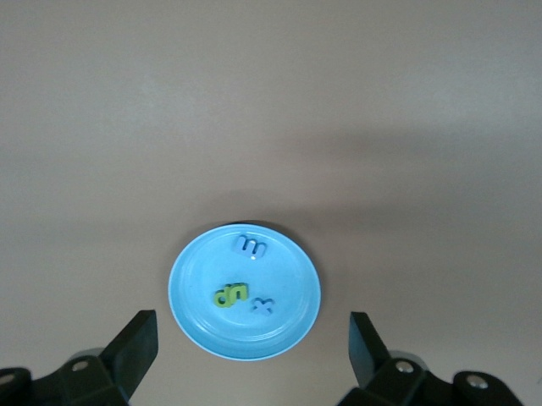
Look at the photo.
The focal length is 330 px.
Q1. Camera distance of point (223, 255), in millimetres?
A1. Its depth is about 439 millimetres.

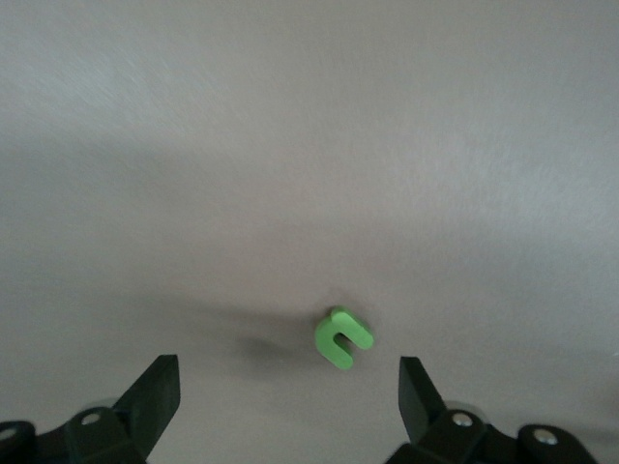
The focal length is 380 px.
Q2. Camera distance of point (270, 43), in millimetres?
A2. Its depth is about 162 millimetres.

